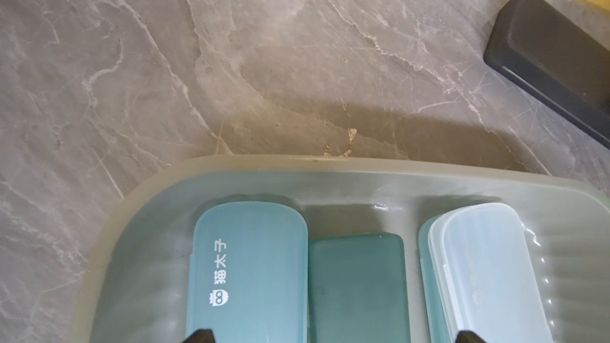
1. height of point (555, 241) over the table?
roughly 0.021 metres
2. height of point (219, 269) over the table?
roughly 0.027 metres
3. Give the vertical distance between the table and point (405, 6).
roughly 0.000 metres
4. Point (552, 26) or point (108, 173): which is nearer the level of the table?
point (108, 173)
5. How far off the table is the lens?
roughly 0.201 metres
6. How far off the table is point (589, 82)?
roughly 0.024 metres
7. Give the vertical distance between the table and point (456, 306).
roughly 0.035 metres
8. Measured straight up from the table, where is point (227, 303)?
roughly 0.027 metres
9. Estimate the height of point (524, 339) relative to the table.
roughly 0.038 metres
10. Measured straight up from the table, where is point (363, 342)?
roughly 0.029 metres
